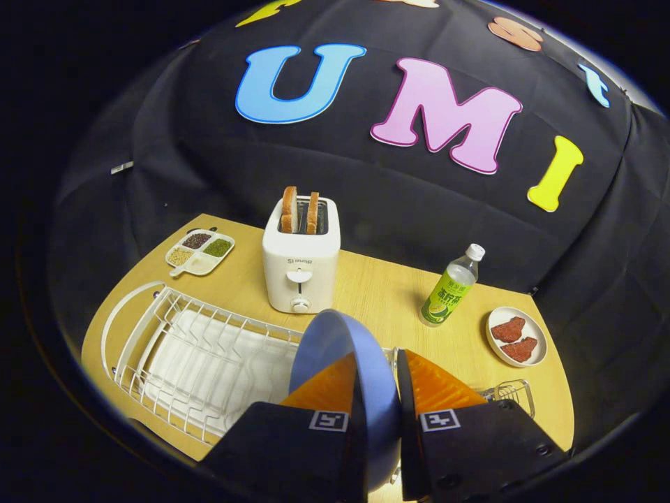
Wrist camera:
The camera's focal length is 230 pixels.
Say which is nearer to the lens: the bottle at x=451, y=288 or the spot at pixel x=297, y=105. bottle at x=451, y=288
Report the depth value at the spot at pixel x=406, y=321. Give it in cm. 41.2
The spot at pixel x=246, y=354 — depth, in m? 0.305
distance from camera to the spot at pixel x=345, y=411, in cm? 7.2
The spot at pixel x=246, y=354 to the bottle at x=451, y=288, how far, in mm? 358
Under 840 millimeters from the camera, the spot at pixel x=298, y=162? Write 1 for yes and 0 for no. 1
